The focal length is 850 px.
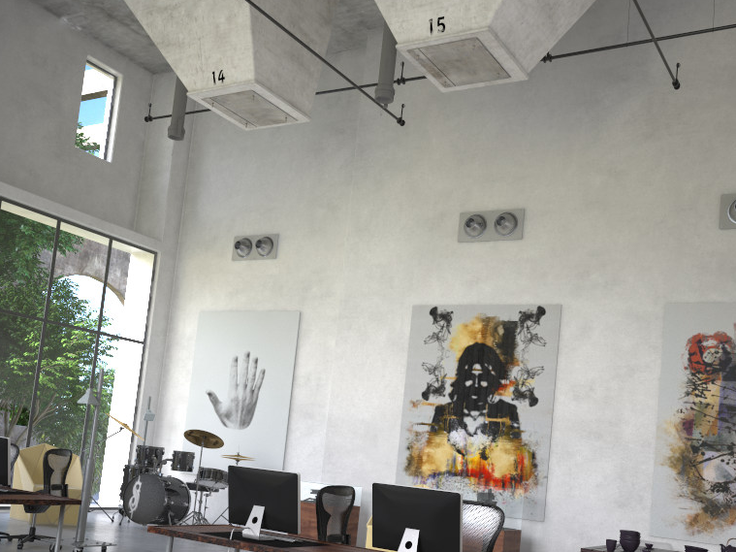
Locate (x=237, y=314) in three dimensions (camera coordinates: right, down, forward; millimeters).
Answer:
(-2389, 713, 15535)

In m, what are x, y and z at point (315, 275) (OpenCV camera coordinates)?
(-0.91, -0.01, 14.86)

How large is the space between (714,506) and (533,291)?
377 cm

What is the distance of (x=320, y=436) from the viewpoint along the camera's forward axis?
553 inches

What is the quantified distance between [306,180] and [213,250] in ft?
7.63

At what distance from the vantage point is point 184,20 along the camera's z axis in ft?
36.5

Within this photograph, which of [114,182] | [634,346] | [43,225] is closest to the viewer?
[634,346]

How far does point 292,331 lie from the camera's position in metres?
14.8

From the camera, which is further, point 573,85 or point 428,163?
point 428,163

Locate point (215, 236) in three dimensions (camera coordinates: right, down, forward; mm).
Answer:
(-2883, -737, 16292)

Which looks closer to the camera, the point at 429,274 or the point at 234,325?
the point at 429,274

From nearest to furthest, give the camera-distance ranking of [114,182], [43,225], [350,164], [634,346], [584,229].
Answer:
[634,346] → [584,229] → [350,164] → [114,182] → [43,225]

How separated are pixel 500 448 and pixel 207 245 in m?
7.31

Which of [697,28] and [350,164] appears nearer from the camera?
[697,28]

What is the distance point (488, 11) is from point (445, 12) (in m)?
0.49

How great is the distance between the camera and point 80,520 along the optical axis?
9.36 m

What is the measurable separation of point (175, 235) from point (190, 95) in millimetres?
5879

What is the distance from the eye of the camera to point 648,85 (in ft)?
39.8

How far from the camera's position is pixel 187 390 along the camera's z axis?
15782 millimetres

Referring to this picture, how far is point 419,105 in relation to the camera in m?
14.0

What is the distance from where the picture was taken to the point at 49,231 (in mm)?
34982

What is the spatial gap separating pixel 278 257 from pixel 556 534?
699 centimetres

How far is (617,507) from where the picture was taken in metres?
10.9
